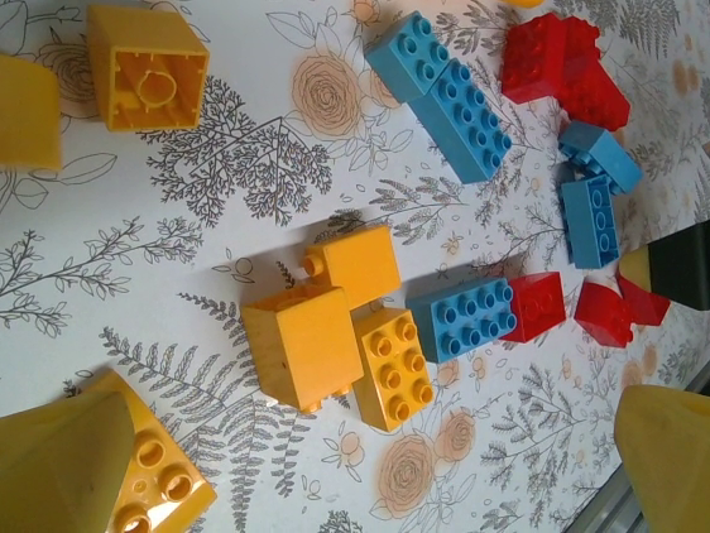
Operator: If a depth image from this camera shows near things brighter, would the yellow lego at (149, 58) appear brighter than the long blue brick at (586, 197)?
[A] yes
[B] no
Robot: A
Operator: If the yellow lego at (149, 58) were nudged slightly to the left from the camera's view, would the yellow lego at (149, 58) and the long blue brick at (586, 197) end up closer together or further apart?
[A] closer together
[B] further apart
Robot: B
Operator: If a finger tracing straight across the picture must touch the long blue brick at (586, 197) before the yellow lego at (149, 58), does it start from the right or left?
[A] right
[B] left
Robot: A
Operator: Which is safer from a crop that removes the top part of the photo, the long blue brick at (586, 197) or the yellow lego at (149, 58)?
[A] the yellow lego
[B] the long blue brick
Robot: B
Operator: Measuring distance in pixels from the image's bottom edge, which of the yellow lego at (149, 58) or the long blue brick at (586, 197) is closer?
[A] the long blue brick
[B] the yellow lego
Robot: A
